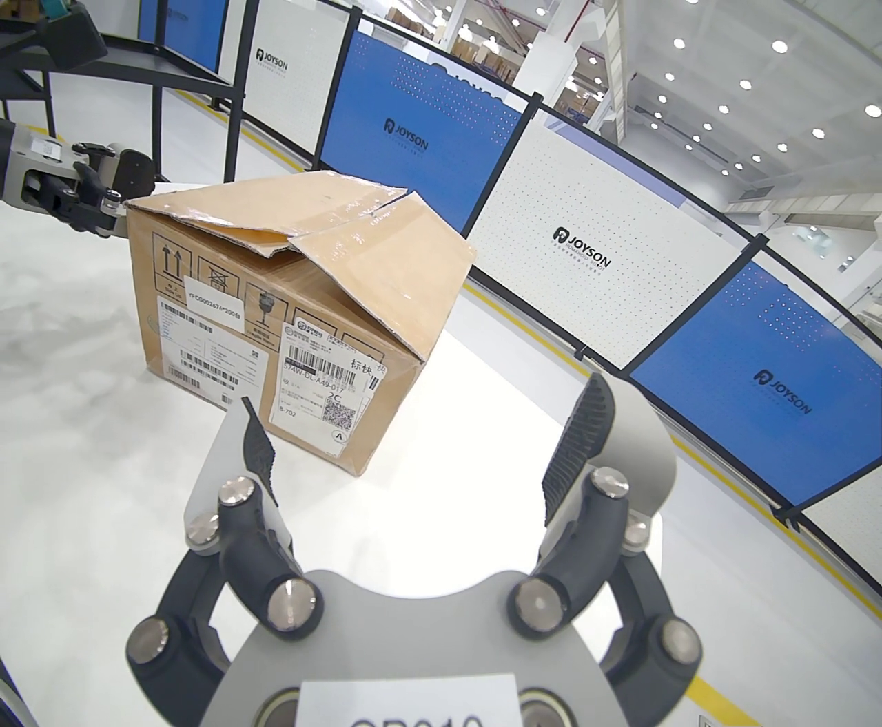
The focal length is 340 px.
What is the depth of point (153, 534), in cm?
24.0
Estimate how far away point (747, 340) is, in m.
1.863
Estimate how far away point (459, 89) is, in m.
2.075
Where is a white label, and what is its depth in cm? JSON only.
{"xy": [326, 385], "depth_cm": 28.0}
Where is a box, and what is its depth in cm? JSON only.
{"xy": [307, 296], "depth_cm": 24.1}
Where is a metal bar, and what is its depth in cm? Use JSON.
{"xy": [350, 31], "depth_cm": 222.4}
